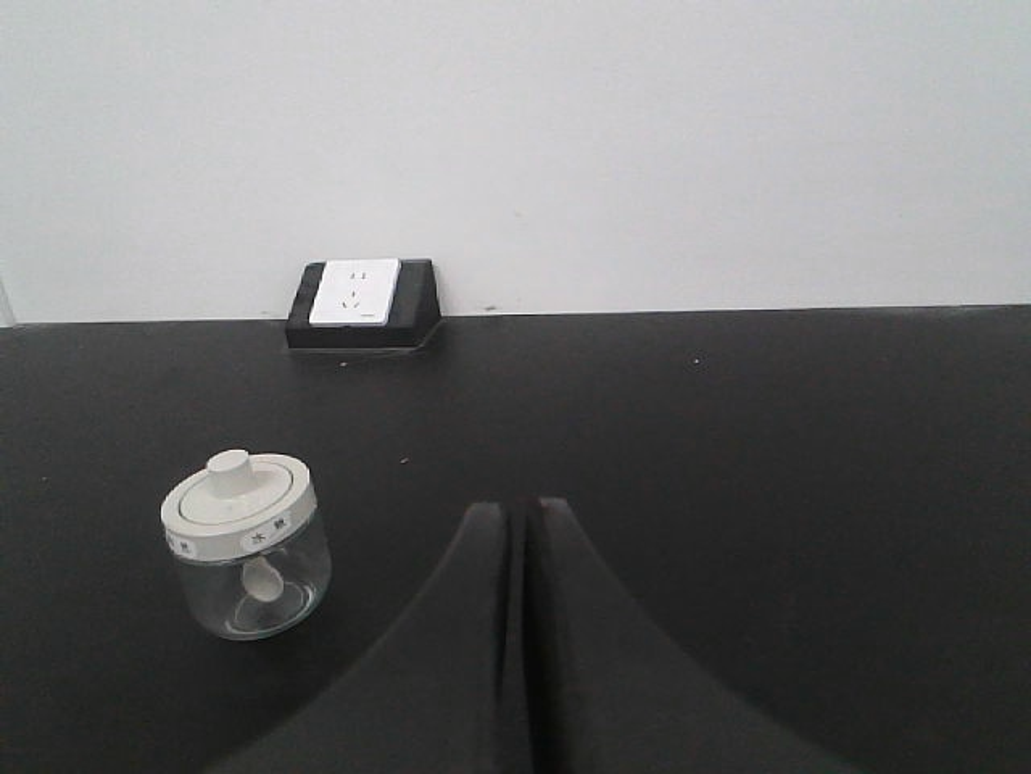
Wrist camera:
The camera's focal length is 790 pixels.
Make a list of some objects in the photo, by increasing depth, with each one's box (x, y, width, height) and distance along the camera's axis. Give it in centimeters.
- glass jar: [161, 450, 171, 190], 41.3 cm
- black power outlet box: [285, 260, 156, 90], 82.0 cm

